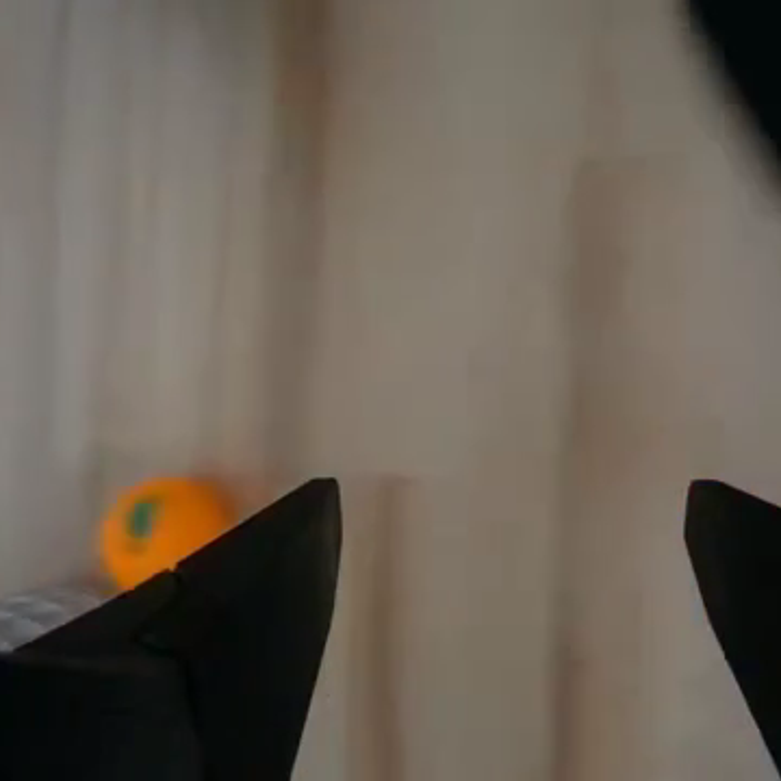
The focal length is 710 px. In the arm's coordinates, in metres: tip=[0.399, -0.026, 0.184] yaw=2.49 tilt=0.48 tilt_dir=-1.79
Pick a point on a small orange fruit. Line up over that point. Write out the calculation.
Small orange fruit: at (159, 530)
Spot straight below the gripper: (575, 480)
Error right in the image ≈ -0.170 m
Error up in the image ≈ -0.020 m
Image right, in the arm's axes = (cos(yaw), sin(yaw)) = (cos(2.49), sin(2.49)) = (-0.795, 0.606)
Image up, in the arm's axes = (-sin(yaw), cos(yaw)) = (-0.606, -0.795)
Move = error right × image right + error up × image up = -0.170 × (-0.795, 0.606) + (-0.020) × (-0.606, -0.795) = (0.147, -0.087) m
Goal = tip + move = (0.399, -0.026) + (0.147, -0.087) = (0.546, -0.113) m
Length of the move = √(0.147² + (-0.087)²) = 0.171 m
Lined up to begin with (within 0.02 m)? 0.171 ≥ 0.02, so no
